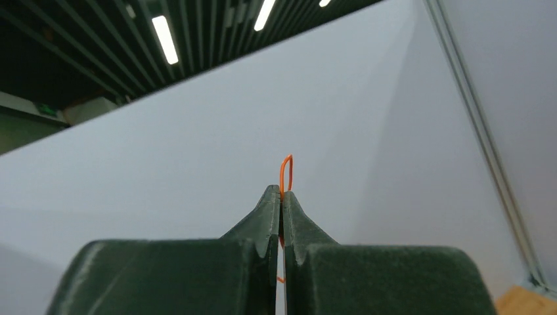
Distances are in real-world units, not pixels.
Question: how far between point 392,97 and point 192,17
No need to be exact.
Answer: Around 237 centimetres

Question: Give the 3D distance separating point 247,73 and point 477,229. No need to be exact.
Answer: Around 79 centimetres

Question: how far away is point 114,232 from the camera in this shot
No need to be exact.
Answer: Around 57 centimetres

Question: How far is point 287,14 from me, looking through this camera? No need to be exact.
Answer: Around 320 centimetres

Question: What distance separates point 247,73 from the camera? No need to be exact.
Answer: Around 64 centimetres

Question: If you stretched a string from point 24,42 straight to point 114,232, how long would it be? No need to be exact.
Answer: Around 221 centimetres

Question: Say which is nearer to the lens: point 192,17 or point 477,229.
Answer: Point 477,229

